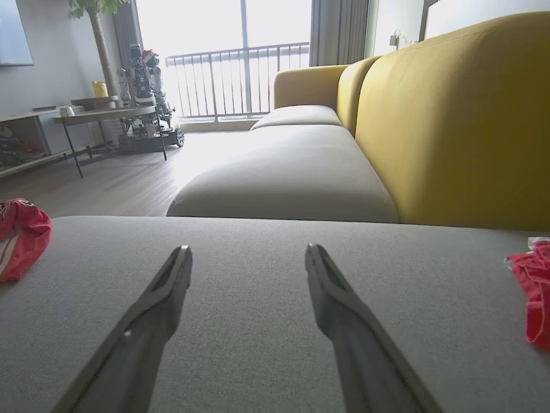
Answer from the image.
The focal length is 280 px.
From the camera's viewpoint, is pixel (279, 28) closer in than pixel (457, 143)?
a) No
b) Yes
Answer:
a) No
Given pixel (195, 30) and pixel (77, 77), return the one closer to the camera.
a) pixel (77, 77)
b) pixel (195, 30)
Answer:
a) pixel (77, 77)
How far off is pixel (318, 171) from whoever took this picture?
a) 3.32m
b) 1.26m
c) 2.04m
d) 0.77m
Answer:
d) 0.77m
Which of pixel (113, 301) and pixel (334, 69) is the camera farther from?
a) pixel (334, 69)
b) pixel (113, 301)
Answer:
a) pixel (334, 69)
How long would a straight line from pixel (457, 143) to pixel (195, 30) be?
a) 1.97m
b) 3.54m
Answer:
b) 3.54m
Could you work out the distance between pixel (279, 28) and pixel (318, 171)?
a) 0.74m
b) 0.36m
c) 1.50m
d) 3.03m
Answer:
d) 3.03m
